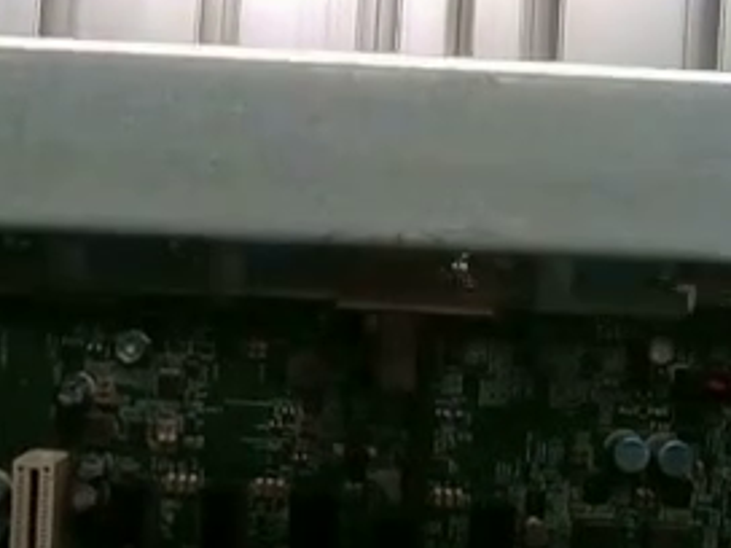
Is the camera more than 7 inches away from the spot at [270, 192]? Nope
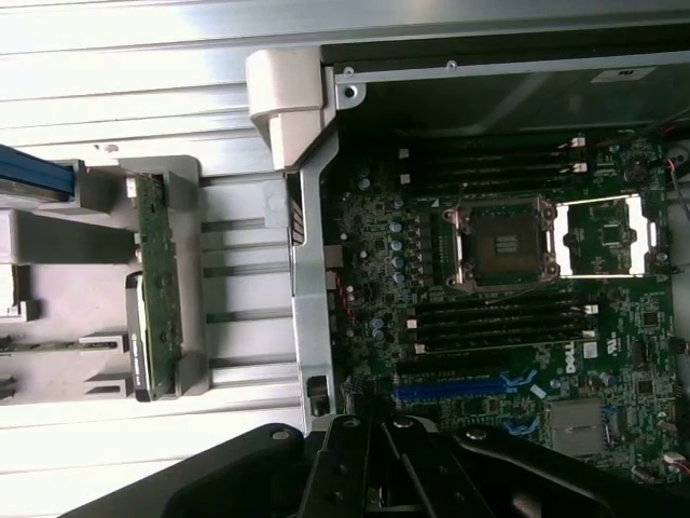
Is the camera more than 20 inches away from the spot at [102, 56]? Nope
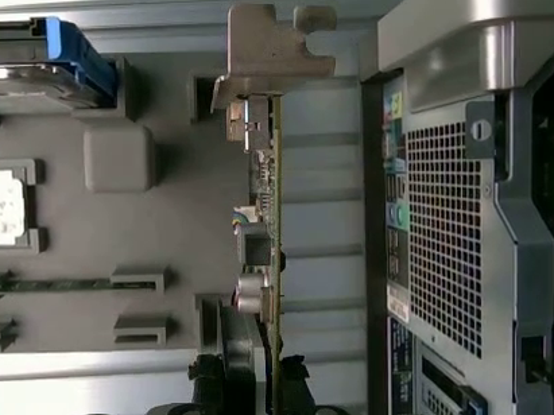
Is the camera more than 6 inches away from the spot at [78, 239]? Yep
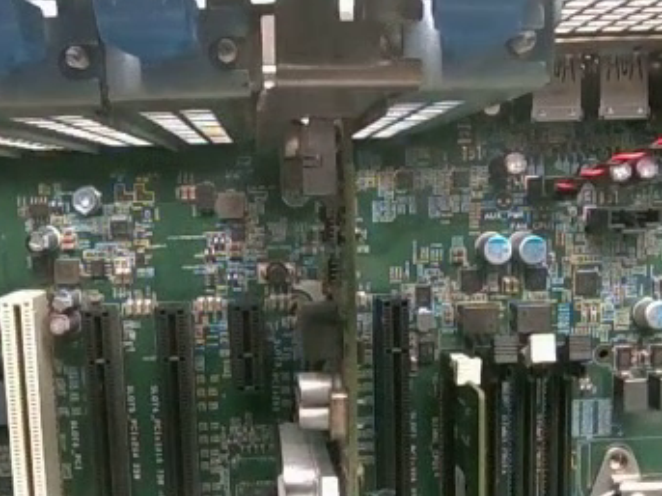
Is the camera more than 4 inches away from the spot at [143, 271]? Yep
